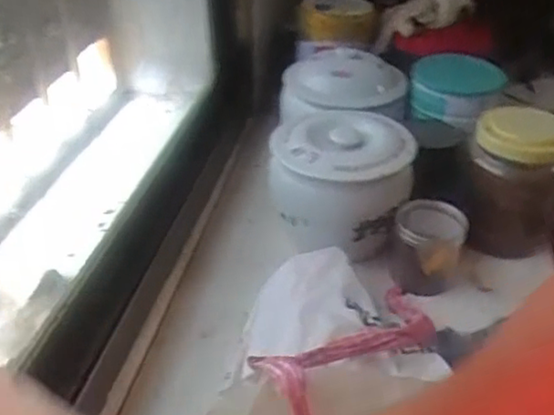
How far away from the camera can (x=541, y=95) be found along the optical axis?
1.171 meters

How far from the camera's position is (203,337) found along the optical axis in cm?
69.9

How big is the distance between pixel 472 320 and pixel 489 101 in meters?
0.306

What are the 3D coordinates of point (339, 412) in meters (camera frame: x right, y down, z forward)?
(0.043, 0.139, 0.422)

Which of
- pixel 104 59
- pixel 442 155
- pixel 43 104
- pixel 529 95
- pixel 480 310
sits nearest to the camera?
pixel 480 310

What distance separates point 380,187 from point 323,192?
6.5cm

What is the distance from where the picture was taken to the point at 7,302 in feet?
2.324

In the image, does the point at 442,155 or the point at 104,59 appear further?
the point at 104,59

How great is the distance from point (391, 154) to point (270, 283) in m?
0.216

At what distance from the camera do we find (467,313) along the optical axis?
0.707 metres

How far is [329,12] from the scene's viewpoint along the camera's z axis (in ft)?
3.199

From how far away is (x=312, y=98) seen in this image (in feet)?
2.816

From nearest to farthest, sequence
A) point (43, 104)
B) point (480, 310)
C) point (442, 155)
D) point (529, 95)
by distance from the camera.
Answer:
point (480, 310)
point (442, 155)
point (43, 104)
point (529, 95)

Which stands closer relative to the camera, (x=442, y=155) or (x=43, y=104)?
(x=442, y=155)

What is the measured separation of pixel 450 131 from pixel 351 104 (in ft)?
0.436

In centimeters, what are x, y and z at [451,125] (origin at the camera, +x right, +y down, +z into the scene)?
(22.7, -10.7, 82.2)

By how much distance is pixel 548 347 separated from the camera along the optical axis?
331 mm

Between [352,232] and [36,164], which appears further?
[36,164]

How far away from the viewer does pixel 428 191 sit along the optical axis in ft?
2.565

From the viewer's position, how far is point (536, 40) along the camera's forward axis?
4.070 ft

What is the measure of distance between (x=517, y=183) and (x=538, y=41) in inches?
24.90

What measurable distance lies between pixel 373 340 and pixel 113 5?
2.473ft

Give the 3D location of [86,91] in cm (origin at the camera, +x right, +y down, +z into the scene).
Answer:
(-28.1, -17.1, 100.2)
